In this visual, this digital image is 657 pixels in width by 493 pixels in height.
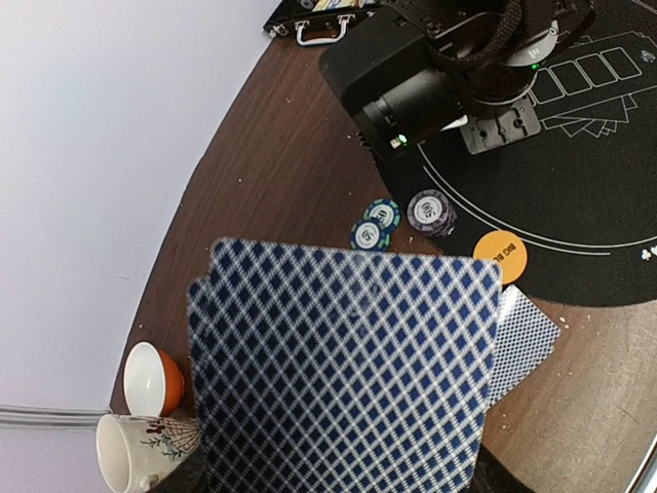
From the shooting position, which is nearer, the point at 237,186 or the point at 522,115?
the point at 522,115

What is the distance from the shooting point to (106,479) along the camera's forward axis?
0.275 meters

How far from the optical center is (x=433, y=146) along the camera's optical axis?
342 mm

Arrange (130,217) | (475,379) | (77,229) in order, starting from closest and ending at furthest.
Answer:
1. (475,379)
2. (77,229)
3. (130,217)

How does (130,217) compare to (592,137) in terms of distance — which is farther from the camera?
(130,217)

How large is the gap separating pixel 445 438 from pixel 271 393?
36 millimetres

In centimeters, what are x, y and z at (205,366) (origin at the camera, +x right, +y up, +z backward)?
(-2.6, -2.2, -6.2)

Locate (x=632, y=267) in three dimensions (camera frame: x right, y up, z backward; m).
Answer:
(0.248, -0.009, -0.218)

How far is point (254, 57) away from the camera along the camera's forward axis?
1.863ft

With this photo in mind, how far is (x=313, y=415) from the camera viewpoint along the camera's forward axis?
0.062 metres

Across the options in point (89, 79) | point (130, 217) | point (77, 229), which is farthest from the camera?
point (130, 217)

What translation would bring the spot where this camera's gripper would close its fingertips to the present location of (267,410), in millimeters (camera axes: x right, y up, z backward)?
(-15, 22, 32)

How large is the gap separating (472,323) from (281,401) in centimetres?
3.9

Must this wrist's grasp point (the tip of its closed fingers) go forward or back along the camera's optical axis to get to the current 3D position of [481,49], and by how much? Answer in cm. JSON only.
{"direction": "forward", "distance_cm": 3.7}

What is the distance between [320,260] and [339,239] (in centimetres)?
31.1

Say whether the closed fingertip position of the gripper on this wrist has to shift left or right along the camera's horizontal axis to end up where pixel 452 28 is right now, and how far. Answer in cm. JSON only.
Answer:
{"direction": "right", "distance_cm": 4.8}

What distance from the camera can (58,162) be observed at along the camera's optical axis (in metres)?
0.377

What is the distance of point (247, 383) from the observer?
6.2cm

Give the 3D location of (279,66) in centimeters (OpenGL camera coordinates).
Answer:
(-10.1, 32.7, -52.7)

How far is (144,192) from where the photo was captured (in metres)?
0.511

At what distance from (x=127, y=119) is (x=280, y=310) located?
0.545 metres

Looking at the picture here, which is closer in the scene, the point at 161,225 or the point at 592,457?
the point at 592,457

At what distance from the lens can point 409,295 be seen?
0.201 feet

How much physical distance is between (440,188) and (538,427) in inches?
9.40

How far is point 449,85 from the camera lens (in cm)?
14.8

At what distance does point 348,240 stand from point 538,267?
19.3 centimetres

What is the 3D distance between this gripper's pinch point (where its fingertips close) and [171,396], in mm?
387
